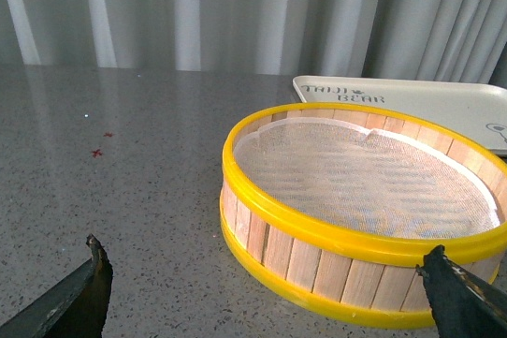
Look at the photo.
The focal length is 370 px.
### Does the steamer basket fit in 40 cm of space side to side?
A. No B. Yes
B

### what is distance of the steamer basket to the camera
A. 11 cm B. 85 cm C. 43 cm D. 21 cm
D

